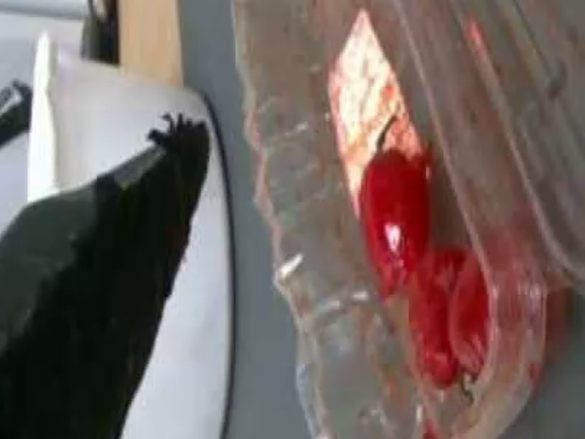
**Question:** please estimate depth for the spot at x=91, y=280
Give it in centimetres.
**Answer:** roughly 9.6 centimetres

**Question:** please estimate depth for the spot at x=574, y=376
Give it in centimetres.
**Answer:** roughly 16.5 centimetres

**Question:** please estimate depth for the spot at x=575, y=299
Give it in centimetres.
**Answer:** roughly 16.4 centimetres

**Question:** please estimate depth for the spot at x=29, y=9
Give it in centimetres.
**Answer:** roughly 99.2 centimetres

**Question:** please estimate depth for the spot at x=267, y=433
Give it in centimetres.
**Answer:** roughly 35.9 centimetres

**Question:** please estimate depth for the spot at x=103, y=435
Give it in centimetres.
**Answer:** roughly 10.0 centimetres

**Question:** What is the distance between the camera and the spot at x=94, y=18? Give it in centimetres.
**Answer:** roughly 83.3 centimetres

**Question:** The spot at x=103, y=435 and the spot at x=94, y=18: distance? Give it in centimetres.
**Answer:** roughly 78.0 centimetres

